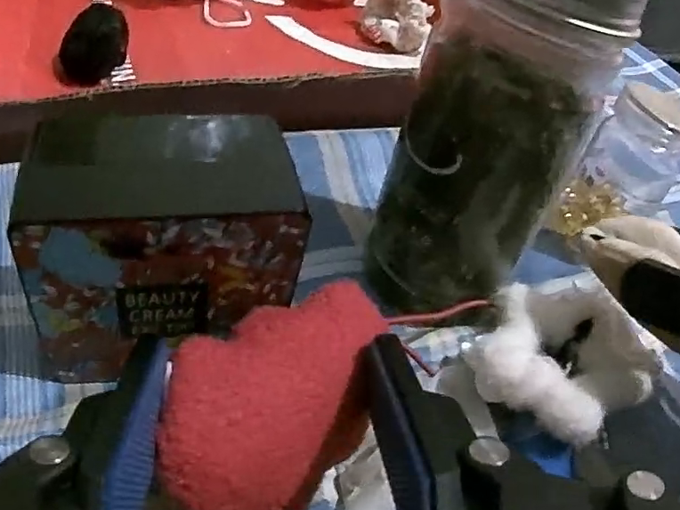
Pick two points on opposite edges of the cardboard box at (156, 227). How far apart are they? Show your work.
True size ~ 6.8 cm
Endpoints: (17, 267), (300, 188)
Apparent size = sqrt((300 - 17)**2 + (267 - 188)**2) = 294 px
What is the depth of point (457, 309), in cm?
17.6
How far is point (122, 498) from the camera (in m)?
0.074
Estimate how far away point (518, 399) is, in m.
0.138
